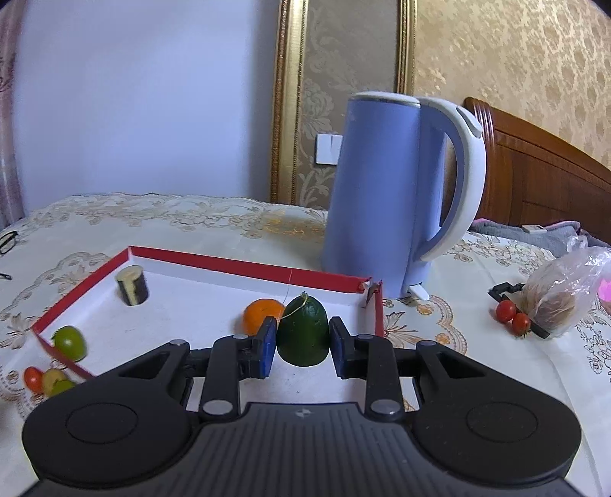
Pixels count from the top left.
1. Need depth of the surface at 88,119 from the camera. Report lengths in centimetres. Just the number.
76.2
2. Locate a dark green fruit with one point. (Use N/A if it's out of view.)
303,332
